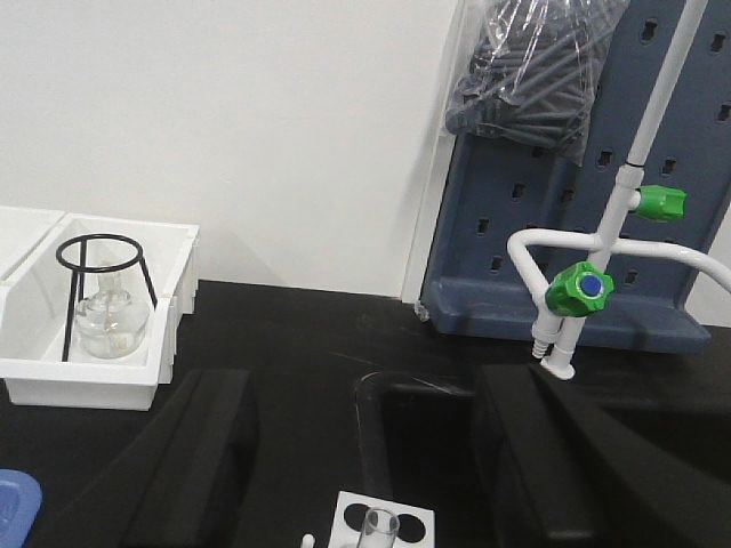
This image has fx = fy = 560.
The 3D distance between the surface at column 310, row 178 and the surface at column 529, row 450 comes to 680 mm.
The 3D distance between the surface at column 393, row 142 and the surface at column 363, row 341 comes to 262 mm.
The 3D distance between the surface at column 183, row 211 and the surface at column 234, row 521 comes to 702 mm.
The distance between the camera and the surface at column 310, row 178 comes out to 749 mm.
From where the picture was taken, the surface at column 234, row 521 is about 99 mm away.
